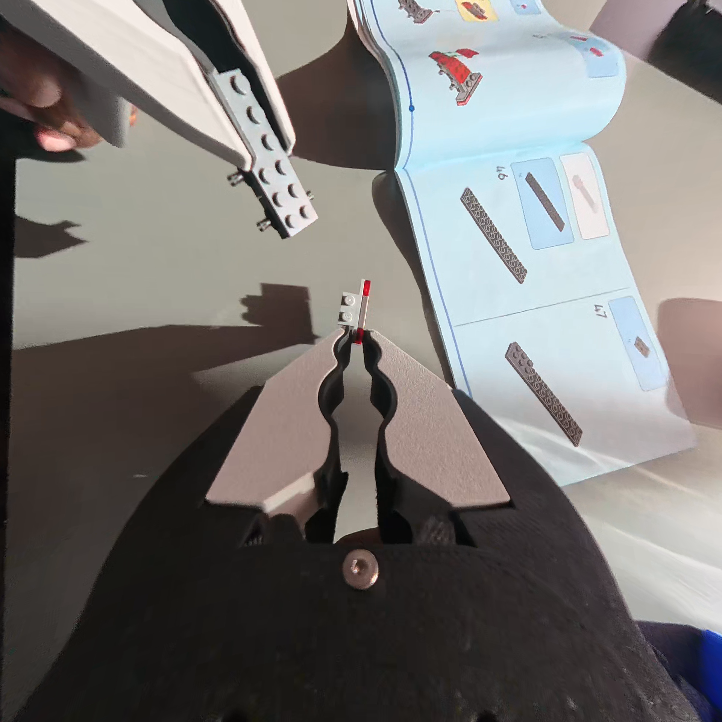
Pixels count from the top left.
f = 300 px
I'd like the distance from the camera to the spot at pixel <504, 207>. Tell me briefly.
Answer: 181 millimeters.
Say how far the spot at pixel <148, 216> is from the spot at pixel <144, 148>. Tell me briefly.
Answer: That's roughly 42 millimeters.
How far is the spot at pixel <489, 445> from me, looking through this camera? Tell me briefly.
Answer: The spot at pixel <489, 445> sits about 79 millimeters away.
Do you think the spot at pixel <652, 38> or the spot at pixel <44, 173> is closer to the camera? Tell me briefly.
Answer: The spot at pixel <44, 173>.
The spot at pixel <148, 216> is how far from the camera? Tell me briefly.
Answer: I'd say 166 millimeters.
